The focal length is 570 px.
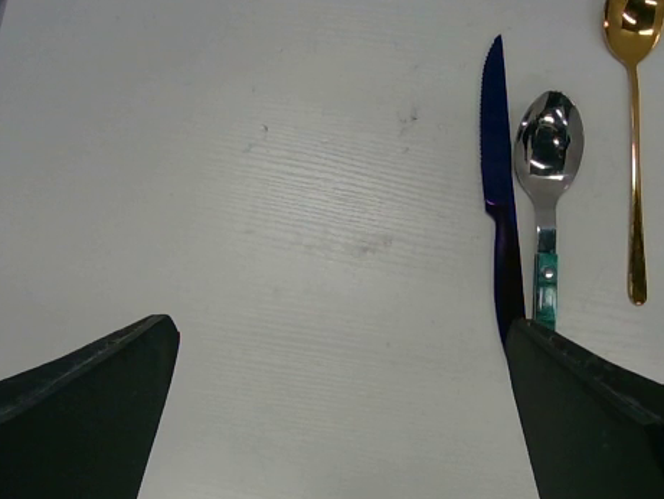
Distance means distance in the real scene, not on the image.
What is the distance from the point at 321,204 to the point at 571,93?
0.570 feet

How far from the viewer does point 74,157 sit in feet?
1.226

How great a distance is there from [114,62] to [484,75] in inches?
9.57

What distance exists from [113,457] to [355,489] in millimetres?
240

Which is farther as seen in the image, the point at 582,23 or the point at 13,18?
the point at 13,18

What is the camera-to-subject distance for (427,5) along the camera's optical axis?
14.57 inches

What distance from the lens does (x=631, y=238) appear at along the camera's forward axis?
33.5 cm

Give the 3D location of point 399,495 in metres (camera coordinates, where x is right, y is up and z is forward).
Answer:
(0.040, -0.144, 0.322)

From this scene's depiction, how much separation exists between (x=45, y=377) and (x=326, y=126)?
0.285 m

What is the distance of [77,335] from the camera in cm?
35.4

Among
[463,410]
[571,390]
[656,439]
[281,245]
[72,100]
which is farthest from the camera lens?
[72,100]

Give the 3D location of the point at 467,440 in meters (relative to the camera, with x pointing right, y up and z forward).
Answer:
(0.080, -0.112, 0.324)

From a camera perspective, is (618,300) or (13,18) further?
(13,18)

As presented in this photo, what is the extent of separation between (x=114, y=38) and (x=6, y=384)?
1.123 feet

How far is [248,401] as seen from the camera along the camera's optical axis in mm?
339

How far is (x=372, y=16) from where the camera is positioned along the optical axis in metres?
0.372

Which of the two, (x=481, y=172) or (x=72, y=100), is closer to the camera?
(x=481, y=172)

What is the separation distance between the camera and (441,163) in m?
0.352

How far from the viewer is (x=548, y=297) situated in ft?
1.071

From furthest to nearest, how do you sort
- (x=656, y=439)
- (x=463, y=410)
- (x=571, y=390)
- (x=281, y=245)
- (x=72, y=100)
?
1. (x=72, y=100)
2. (x=281, y=245)
3. (x=463, y=410)
4. (x=571, y=390)
5. (x=656, y=439)

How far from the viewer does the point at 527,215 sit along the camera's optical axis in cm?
34.2

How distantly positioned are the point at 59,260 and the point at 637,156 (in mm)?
369

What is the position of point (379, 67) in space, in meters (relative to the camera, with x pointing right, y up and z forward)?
(0.031, 0.118, 0.366)
